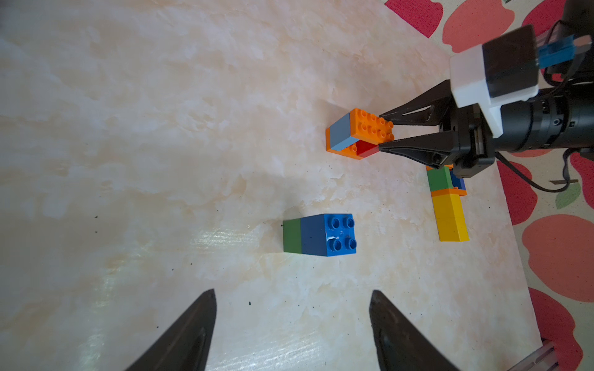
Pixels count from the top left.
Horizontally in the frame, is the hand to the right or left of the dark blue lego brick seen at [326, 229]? left
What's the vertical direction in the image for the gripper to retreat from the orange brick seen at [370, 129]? down
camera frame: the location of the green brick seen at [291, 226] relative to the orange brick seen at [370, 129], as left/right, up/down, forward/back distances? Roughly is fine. left: 9 centimeters, down: 10 centimeters and back: 3 centimeters
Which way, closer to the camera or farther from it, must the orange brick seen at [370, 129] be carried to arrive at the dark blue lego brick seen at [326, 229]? closer
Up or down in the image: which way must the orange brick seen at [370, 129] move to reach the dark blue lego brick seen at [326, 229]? down
